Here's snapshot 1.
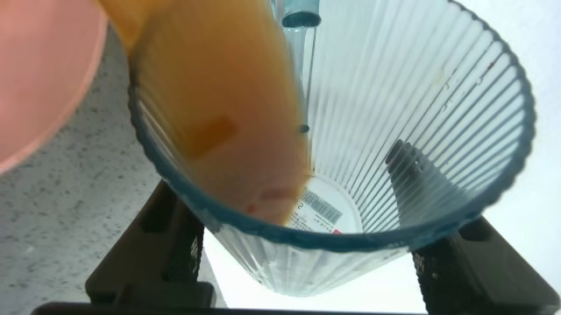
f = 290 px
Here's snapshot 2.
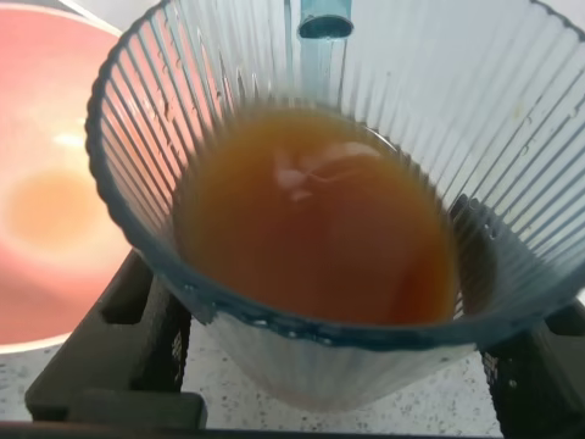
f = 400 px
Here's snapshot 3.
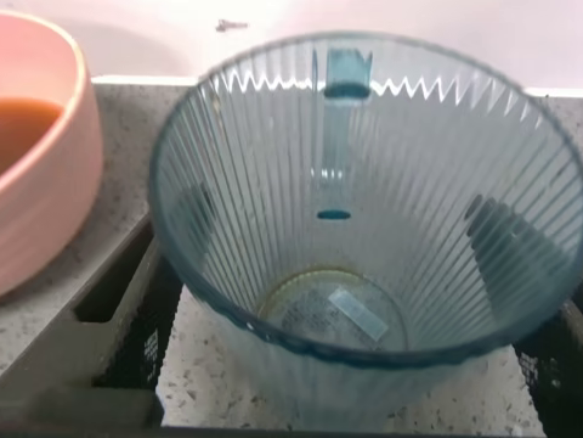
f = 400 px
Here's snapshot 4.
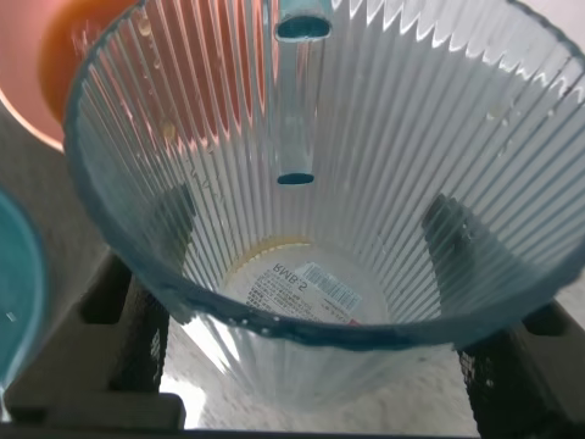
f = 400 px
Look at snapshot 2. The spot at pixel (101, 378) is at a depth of 7 cm.
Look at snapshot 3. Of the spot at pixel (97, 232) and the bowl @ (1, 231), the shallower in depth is the bowl @ (1, 231).
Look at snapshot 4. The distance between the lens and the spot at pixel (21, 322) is 25 cm.
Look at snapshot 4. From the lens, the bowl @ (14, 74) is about 21 cm away.
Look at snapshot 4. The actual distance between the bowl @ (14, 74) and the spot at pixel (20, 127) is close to 7 cm.
